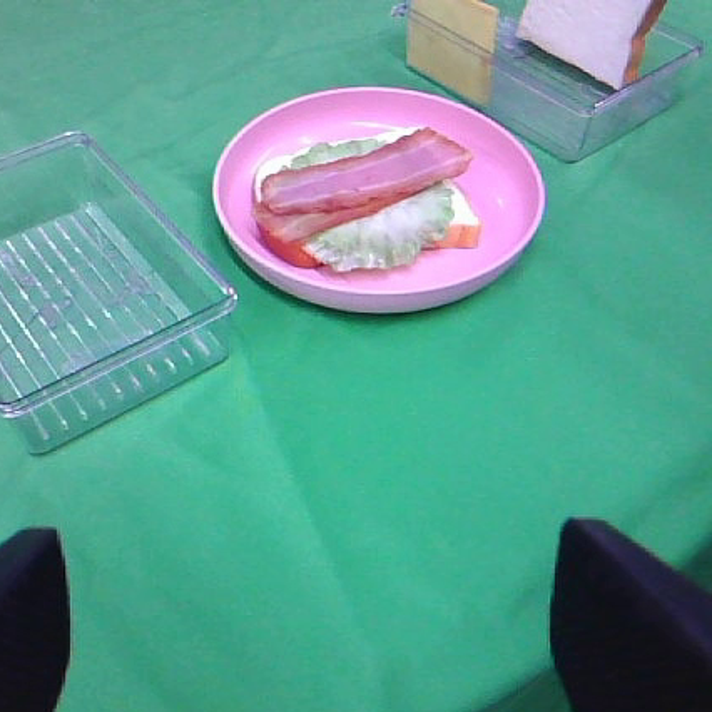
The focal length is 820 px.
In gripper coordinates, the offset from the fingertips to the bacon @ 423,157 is 3.2 in to the right, 0.3 in up and 17.4 in forward.
